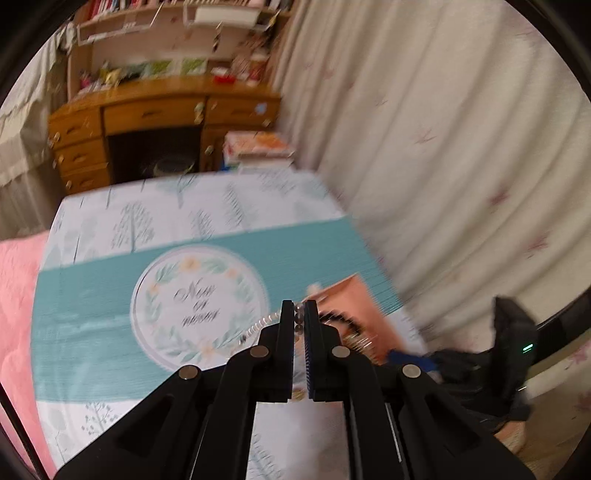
How far is point (x=175, y=189) from me, looking through this camera in cm? Just the number. 41.2
point (x=352, y=177) or point (x=202, y=254) nearer to camera point (x=202, y=254)
Less than 70cm between the lens and point (x=176, y=248)? Yes or no? yes
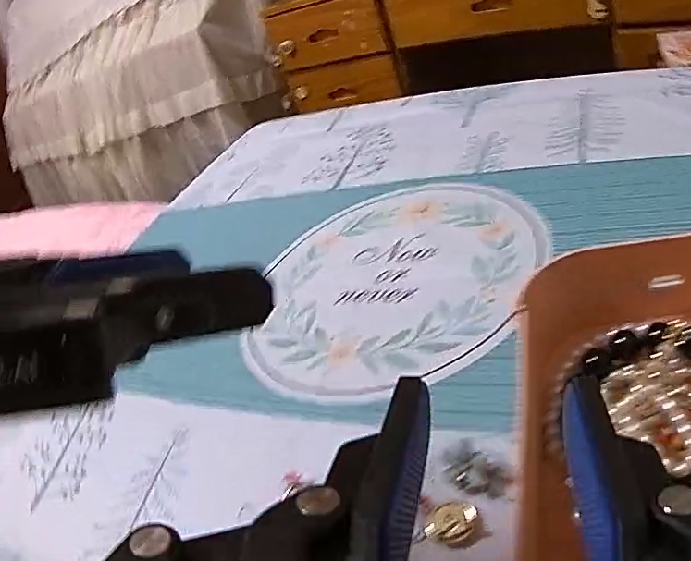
How far is point (x=420, y=77) from me, looking through this camera in cm? Just the number. 124.6
point (x=368, y=506) or point (x=422, y=267) nearer to camera point (x=368, y=506)
Less than 9cm between the lens and point (x=548, y=462)? Yes or no? no
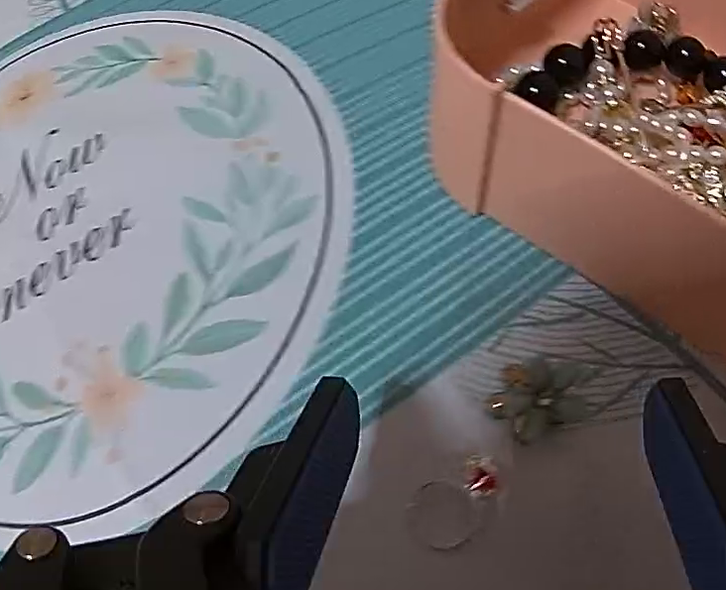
How far is point (x=31, y=252) from me, looking through this camera in cm? Just the number. 17.4
point (x=302, y=570) or point (x=227, y=63) nearer to camera point (x=302, y=570)
Less than 23cm between the lens and point (x=539, y=201)? Yes or no? yes
